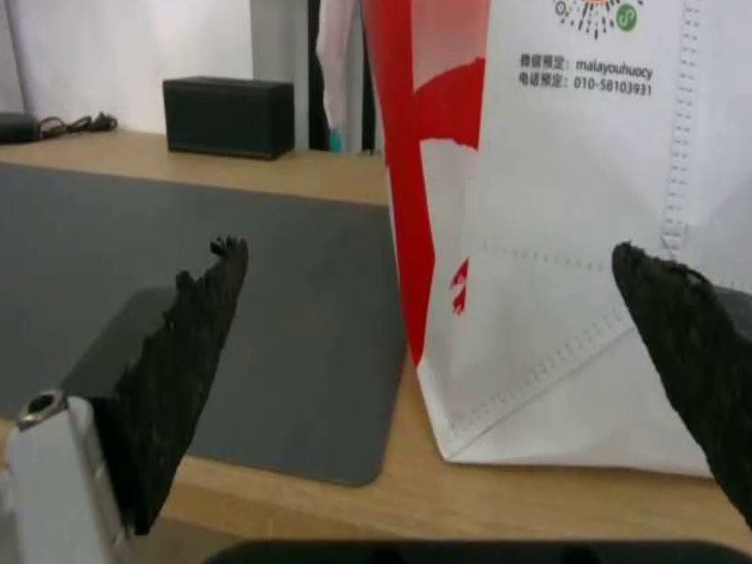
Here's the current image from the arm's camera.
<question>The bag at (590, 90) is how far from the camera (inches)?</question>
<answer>7.7 in.</answer>
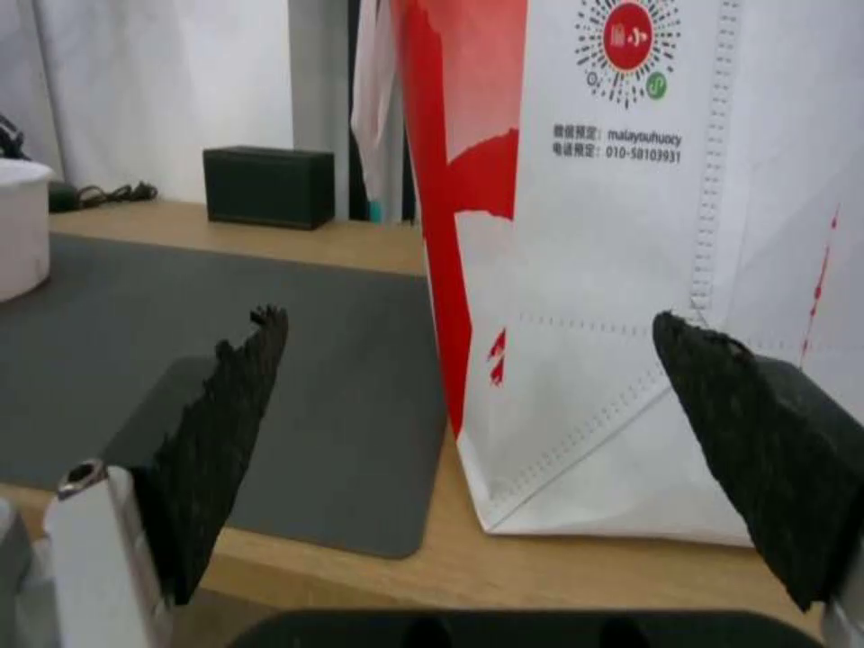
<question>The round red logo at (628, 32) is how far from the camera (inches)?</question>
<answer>7.5 in.</answer>
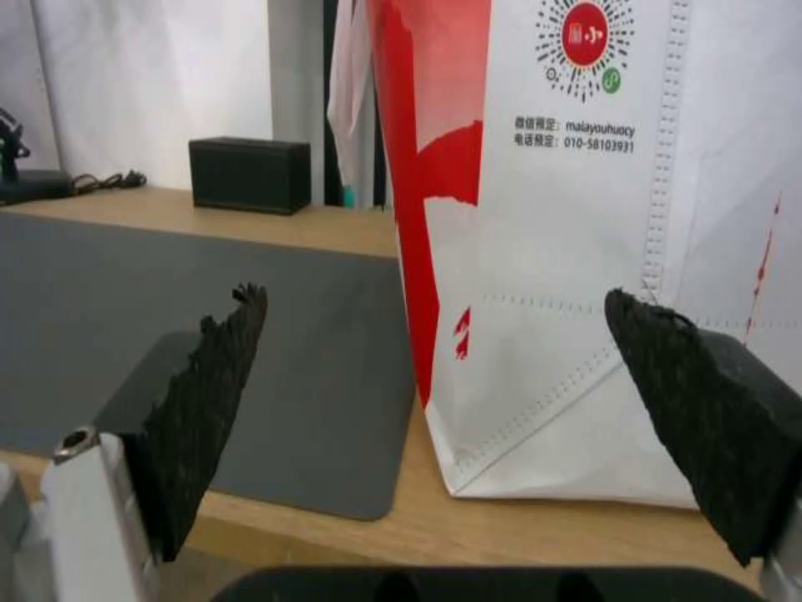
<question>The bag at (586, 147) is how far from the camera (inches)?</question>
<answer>7.8 in.</answer>
